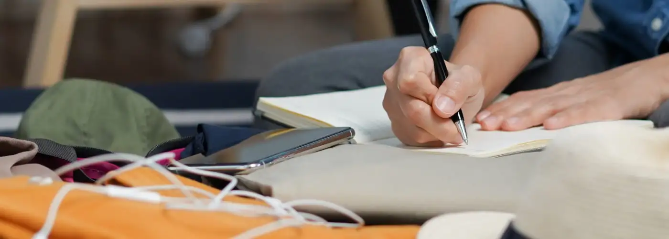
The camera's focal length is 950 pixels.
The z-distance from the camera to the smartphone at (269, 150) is 596 mm.
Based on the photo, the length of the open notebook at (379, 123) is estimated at 292 mm.
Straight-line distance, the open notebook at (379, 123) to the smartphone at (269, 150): 142 mm.
